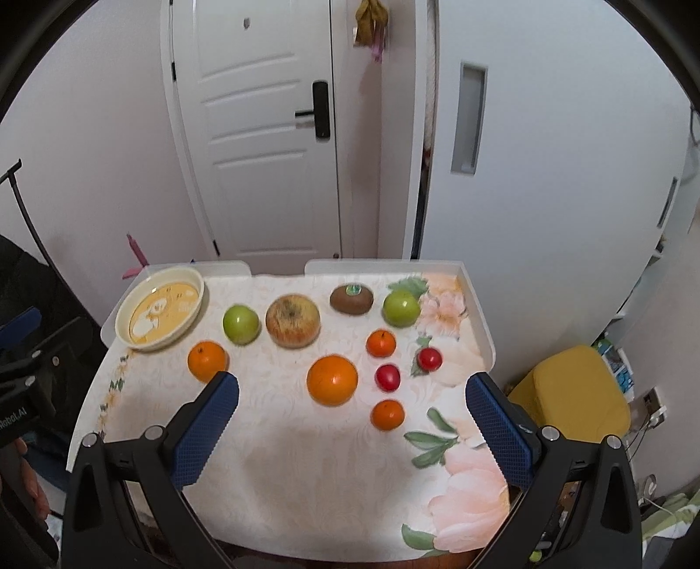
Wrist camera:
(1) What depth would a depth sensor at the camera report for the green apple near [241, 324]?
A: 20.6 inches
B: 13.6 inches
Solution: B
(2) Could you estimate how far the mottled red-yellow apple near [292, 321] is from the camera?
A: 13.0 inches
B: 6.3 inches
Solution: A
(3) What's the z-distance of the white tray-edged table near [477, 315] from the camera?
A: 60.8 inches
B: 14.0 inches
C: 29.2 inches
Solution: B
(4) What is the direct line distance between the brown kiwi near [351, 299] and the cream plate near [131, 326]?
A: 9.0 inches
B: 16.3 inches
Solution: B
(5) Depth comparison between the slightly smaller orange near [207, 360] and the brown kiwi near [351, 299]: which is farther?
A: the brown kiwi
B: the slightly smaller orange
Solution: A
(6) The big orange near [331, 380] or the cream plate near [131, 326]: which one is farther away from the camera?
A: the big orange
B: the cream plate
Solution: B
